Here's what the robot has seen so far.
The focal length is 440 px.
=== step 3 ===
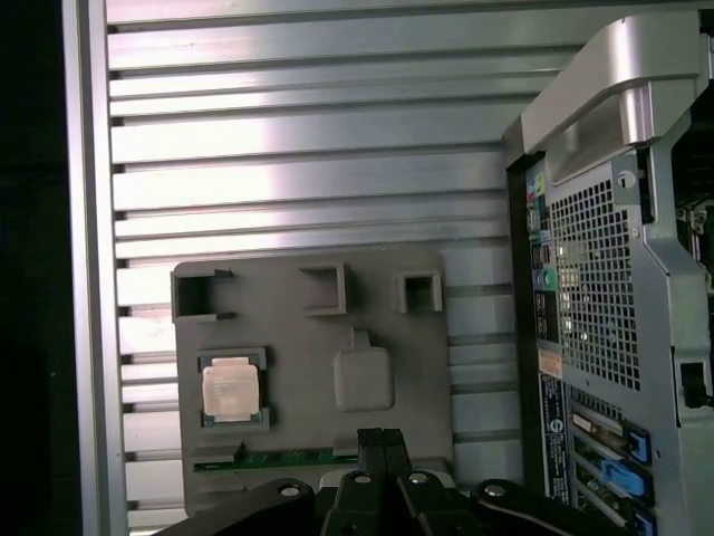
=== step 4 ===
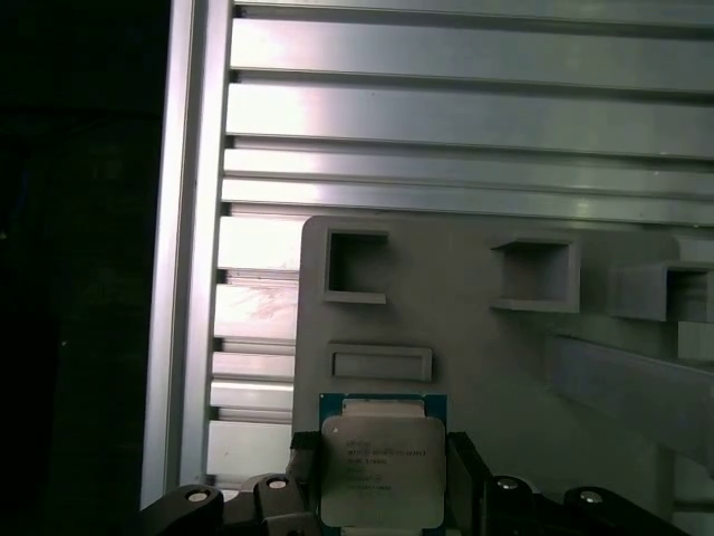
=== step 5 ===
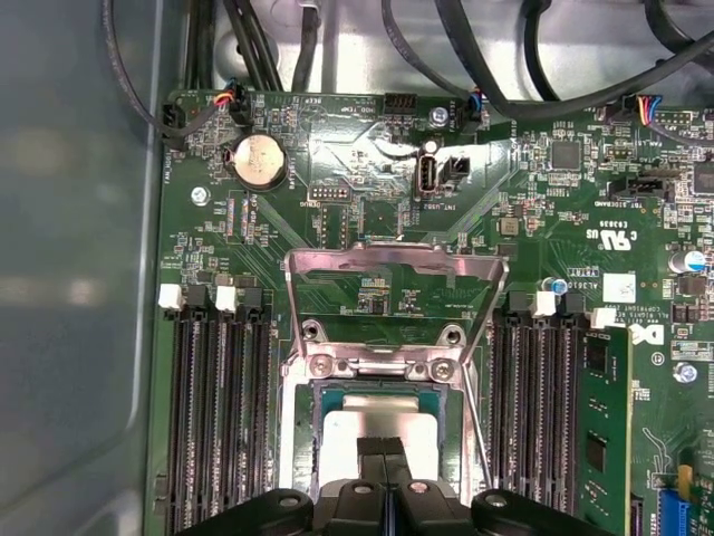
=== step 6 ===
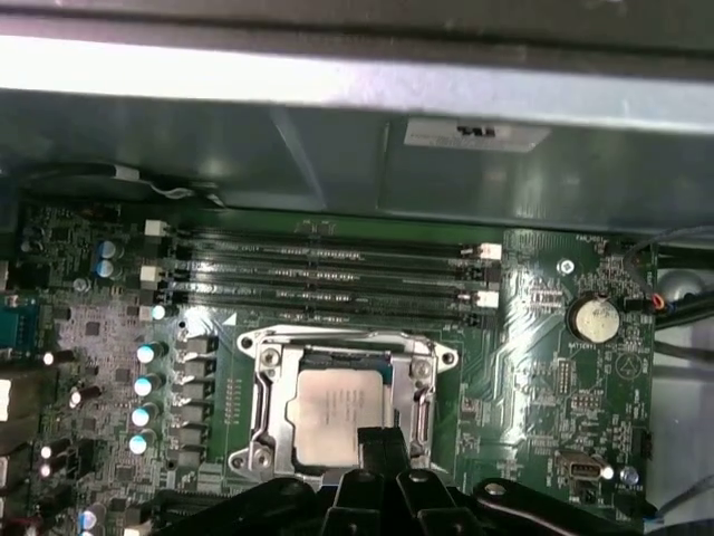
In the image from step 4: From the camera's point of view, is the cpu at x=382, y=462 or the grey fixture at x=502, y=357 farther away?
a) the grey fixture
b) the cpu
a
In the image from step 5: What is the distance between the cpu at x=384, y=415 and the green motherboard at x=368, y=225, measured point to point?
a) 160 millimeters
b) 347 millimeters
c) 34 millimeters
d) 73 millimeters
d
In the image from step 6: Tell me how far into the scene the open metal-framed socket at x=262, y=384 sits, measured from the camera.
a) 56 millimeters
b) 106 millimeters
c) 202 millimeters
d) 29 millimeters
c
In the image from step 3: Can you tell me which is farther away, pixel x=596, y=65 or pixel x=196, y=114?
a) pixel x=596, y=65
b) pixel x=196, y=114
b
